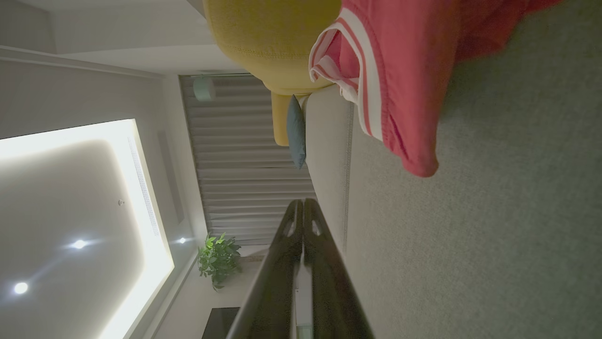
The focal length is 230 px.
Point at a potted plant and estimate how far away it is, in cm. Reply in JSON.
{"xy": [219, 258], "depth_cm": 351.8}
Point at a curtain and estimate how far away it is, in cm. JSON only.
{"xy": [244, 165], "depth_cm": 393.0}
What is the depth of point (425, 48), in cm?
10.2
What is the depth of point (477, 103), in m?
0.136
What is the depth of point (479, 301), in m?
0.143
